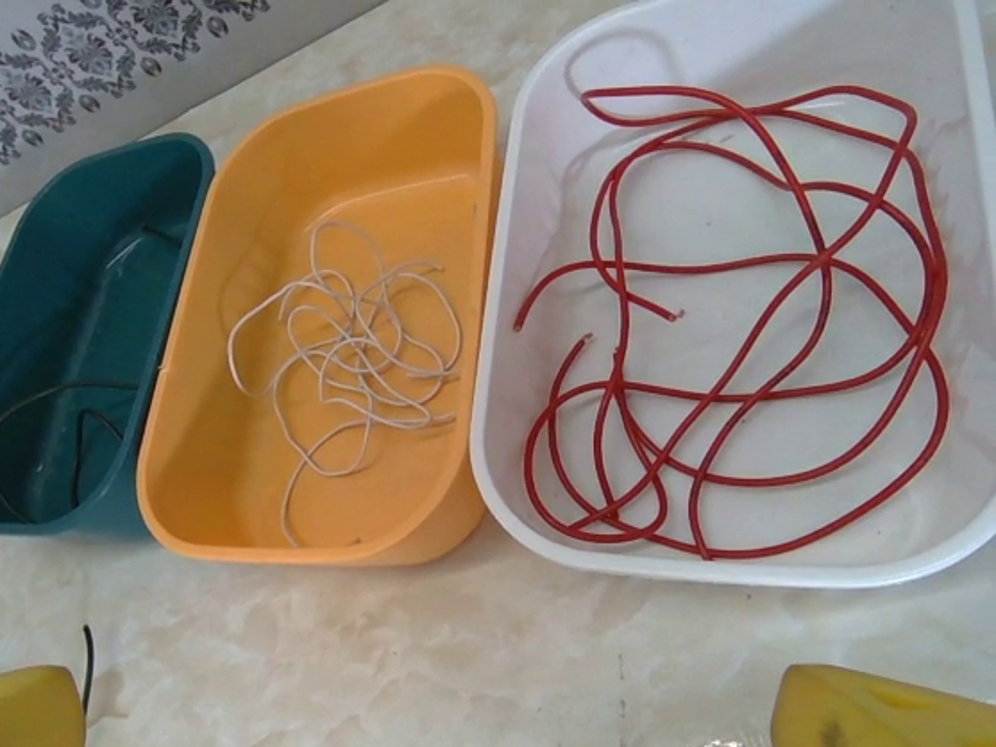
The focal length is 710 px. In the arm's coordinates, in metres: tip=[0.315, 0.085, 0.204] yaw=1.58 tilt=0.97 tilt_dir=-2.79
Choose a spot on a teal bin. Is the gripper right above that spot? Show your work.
Teal bin: pixel (15, 510)
Where the gripper would land: (660, 740)
Offset right in the picture ~ -0.357 m
Offset up in the picture ~ 0.132 m
Picture right, in the arm's axes = (cos(yaw), sin(yaw)) = (cos(1.58), sin(1.58)) = (-0.009, 1.000)
Picture up, in the arm's axes = (-sin(yaw), cos(yaw)) = (-1.000, -0.009)
Move = offset right * picture right + offset up * picture up = -0.357 * (-0.009, 1.000) + 0.132 * (-1.000, -0.009) = (-0.129, -0.358) m
Target = tip + move = (0.315, 0.085) + (-0.129, -0.358) = (0.186, -0.273) m
Length of the move = sqrt((-0.129)**2 + (-0.358)**2) = 0.381 m
Lined up (within 0.02 m)? 0.381 >= 0.02, so no
